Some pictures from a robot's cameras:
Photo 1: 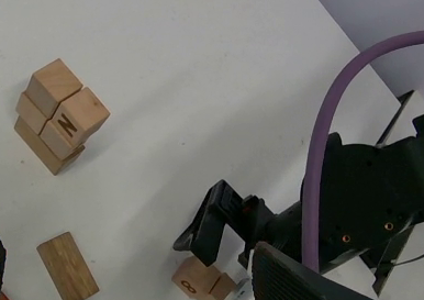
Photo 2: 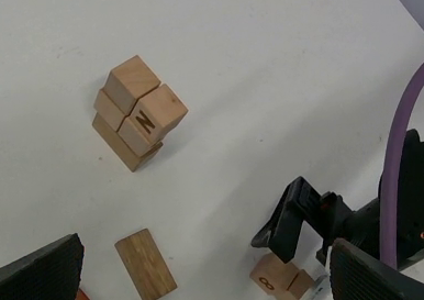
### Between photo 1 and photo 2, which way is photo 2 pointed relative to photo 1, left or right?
Left

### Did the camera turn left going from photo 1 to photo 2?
Yes

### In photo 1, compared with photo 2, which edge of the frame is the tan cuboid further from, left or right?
Right

